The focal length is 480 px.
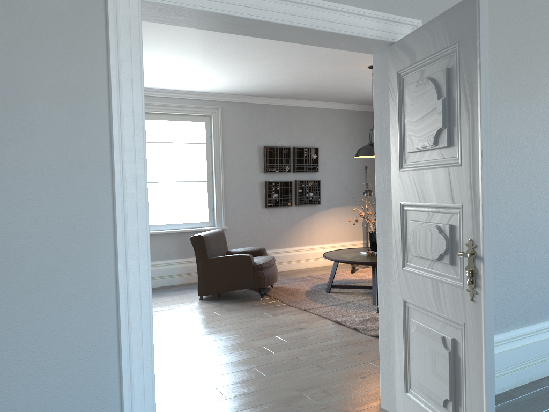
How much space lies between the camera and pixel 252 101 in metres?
7.31

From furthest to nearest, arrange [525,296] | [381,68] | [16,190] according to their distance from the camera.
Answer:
[525,296], [381,68], [16,190]

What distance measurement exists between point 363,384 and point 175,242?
13.7 ft

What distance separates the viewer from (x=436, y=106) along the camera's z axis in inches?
84.9

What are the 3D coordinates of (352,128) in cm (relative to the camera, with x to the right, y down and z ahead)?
(136, -130, 829)

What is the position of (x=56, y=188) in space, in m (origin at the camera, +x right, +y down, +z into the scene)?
(-0.81, -0.05, 1.75)

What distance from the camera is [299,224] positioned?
7782 millimetres

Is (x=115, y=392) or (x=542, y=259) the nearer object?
(x=115, y=392)

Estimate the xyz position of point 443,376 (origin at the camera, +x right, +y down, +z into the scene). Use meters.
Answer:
(0.77, 0.80, 2.18)

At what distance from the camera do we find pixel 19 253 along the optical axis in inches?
66.8

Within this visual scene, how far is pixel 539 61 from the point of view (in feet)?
10.4

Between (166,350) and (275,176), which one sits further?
(275,176)

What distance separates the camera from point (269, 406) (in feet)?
9.40

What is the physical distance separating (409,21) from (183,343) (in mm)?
3087

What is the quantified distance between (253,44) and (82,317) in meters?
3.54

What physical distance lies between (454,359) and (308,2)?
69.7 inches

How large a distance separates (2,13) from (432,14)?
2153 mm

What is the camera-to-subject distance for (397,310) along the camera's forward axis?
8.57ft

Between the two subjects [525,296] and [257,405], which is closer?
[257,405]

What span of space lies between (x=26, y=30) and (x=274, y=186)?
5840 millimetres

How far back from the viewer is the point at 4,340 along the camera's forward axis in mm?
1676

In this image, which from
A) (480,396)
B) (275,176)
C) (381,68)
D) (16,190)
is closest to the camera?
(16,190)

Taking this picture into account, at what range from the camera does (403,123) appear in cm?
249
